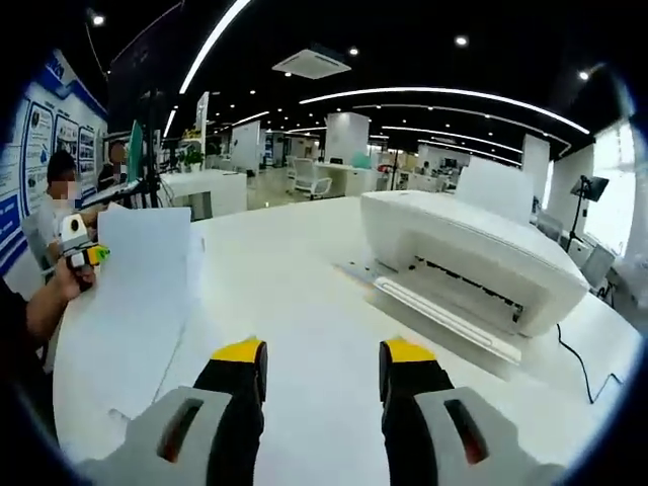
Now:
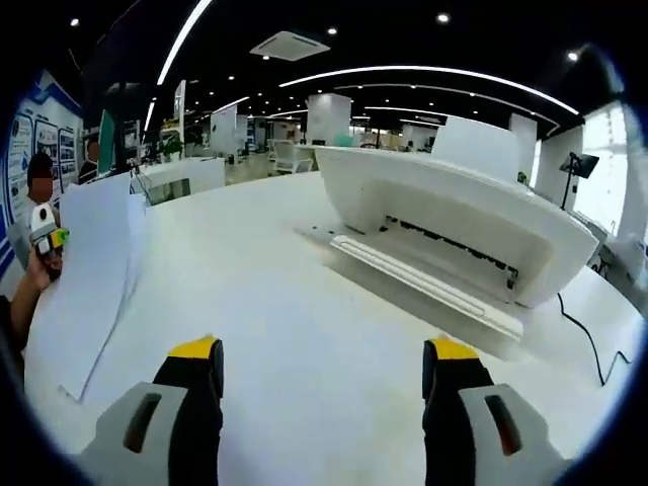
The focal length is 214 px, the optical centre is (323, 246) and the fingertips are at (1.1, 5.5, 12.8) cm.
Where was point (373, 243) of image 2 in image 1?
[406, 283]
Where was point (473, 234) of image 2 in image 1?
[486, 276]
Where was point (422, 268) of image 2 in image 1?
[445, 306]
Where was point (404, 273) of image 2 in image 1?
[431, 311]
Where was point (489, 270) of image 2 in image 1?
[499, 306]
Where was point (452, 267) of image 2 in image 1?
[468, 304]
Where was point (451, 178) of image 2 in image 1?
[469, 236]
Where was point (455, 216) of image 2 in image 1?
[471, 260]
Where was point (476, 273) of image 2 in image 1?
[488, 309]
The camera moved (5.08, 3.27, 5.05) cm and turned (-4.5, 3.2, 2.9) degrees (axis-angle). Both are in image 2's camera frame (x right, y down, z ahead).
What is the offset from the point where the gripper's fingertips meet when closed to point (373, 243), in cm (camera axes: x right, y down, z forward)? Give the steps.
Match in image 1: (406, 283)
Lens distortion: too large to triangulate
Depth ≈ 32.5 cm
Right of the camera = (x - centre x) × depth / focal length = (373 - 323) × 32.5 / 214 = 7.6 cm
Down from the camera = (y - centre y) × depth / focal length = (243 - 246) × 32.5 / 214 = -0.5 cm
From the fingertips = (right, down, depth) - fingertips = (7.6, -0.5, 32.5) - (1.1, 5.5, 12.8) = (6.5, -6.0, 19.7) cm
Is that point where the fingertips would close? no
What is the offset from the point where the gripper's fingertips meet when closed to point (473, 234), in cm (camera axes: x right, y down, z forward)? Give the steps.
Match in image 1: (486, 276)
Lens distortion: too large to triangulate
Depth ≈ 24.2 cm
Right of the camera ≈ 20.8 cm
Down from the camera ≈ -1.7 cm
From the fingertips = (right, down, depth) - fingertips = (20.8, -1.7, 24.2) - (1.1, 5.5, 12.8) = (19.7, -7.2, 11.4) cm
Is that point where the fingertips would close? no
